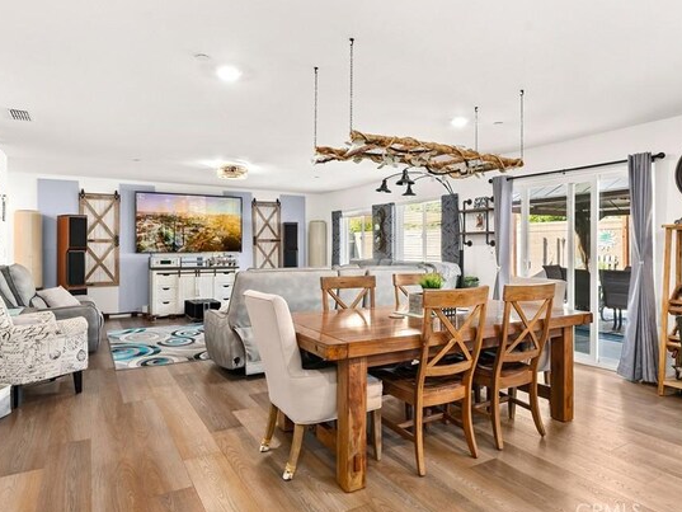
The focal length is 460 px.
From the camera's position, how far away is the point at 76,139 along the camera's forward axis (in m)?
5.19

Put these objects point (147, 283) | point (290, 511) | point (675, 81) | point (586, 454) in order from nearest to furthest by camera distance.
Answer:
point (290, 511)
point (586, 454)
point (675, 81)
point (147, 283)

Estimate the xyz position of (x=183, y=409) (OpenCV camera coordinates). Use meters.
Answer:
(-1.19, 1.16, 3.54)

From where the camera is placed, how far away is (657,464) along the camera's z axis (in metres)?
2.61

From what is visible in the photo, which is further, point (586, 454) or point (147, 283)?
point (147, 283)

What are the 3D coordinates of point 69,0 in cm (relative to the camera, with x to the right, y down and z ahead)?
(-132, -124, 226)

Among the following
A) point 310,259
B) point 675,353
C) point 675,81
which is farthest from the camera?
point 310,259

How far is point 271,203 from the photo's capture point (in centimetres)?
984

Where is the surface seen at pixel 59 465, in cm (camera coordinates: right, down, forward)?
(-159, 118, 265)

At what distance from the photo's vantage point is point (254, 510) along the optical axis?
86.9 inches

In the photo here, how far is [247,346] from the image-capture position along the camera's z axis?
431 cm

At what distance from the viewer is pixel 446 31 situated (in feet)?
8.27

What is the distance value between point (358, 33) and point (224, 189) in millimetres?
7151

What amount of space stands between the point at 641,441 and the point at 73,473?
3402 mm

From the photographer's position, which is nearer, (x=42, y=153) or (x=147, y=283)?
(x=42, y=153)

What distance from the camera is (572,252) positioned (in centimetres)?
509

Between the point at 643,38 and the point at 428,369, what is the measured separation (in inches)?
88.2

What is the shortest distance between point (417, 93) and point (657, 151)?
8.15 ft

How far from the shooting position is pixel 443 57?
289 cm

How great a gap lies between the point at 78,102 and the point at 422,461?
3791 millimetres

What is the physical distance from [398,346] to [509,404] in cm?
148

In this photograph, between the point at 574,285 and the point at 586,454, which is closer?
the point at 586,454

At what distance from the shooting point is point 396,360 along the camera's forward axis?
262 cm
